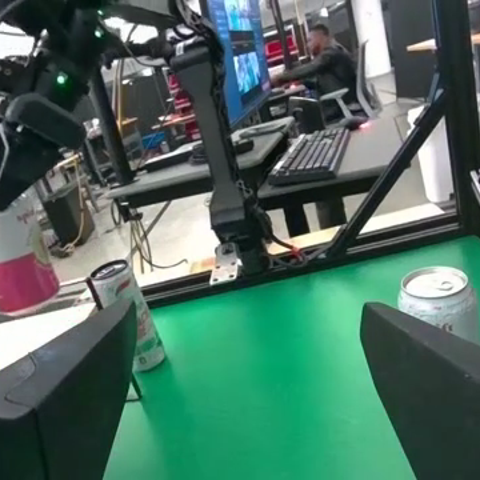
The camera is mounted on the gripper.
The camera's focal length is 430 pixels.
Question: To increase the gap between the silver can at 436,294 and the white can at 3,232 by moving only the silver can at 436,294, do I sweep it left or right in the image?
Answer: right

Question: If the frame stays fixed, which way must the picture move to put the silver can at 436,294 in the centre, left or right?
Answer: left

